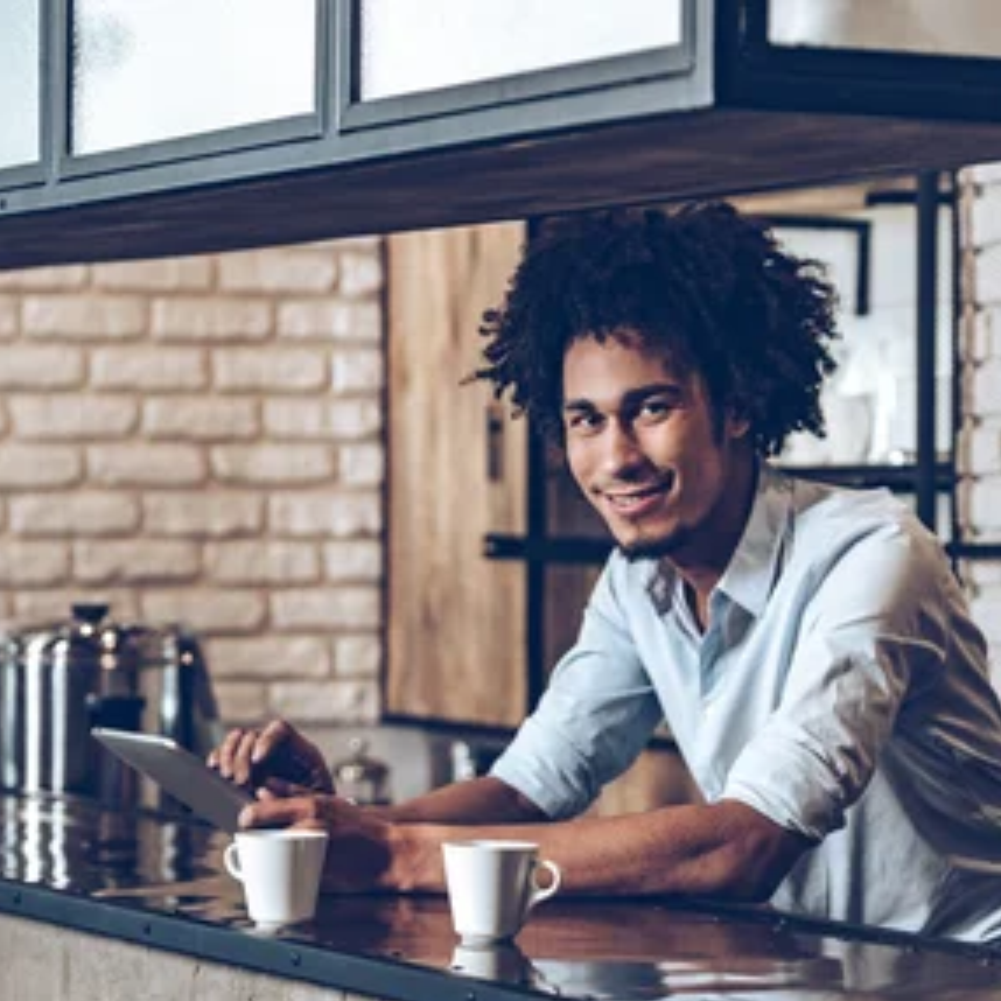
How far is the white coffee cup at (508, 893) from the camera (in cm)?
276.2
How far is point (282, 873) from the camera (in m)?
2.916
